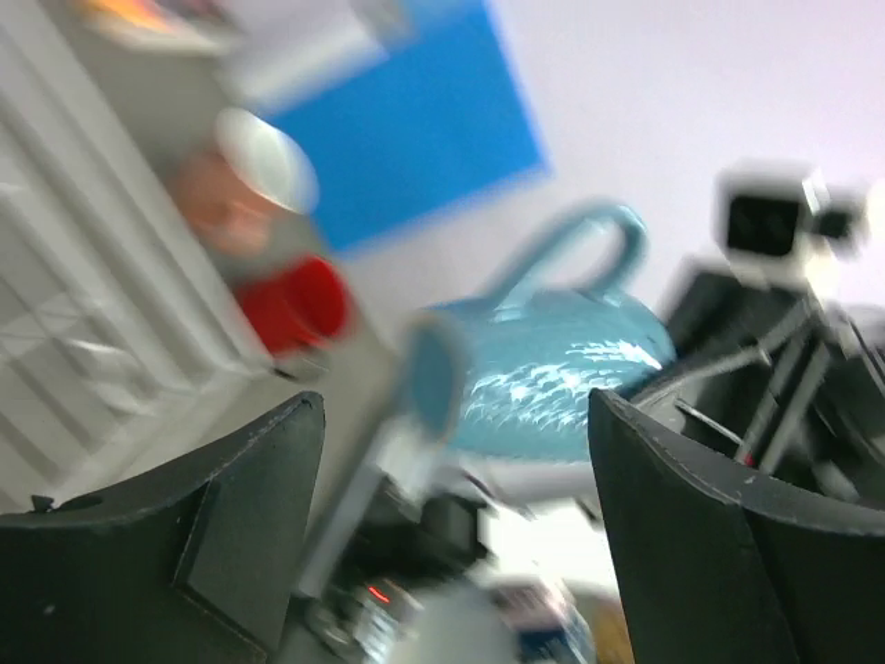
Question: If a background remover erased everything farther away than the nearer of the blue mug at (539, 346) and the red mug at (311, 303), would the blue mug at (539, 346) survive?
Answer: yes

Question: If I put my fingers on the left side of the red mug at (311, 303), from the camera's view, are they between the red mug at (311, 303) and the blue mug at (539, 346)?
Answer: no

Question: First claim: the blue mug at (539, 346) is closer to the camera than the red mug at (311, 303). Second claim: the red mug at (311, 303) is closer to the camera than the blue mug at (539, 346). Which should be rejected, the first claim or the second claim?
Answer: the second claim

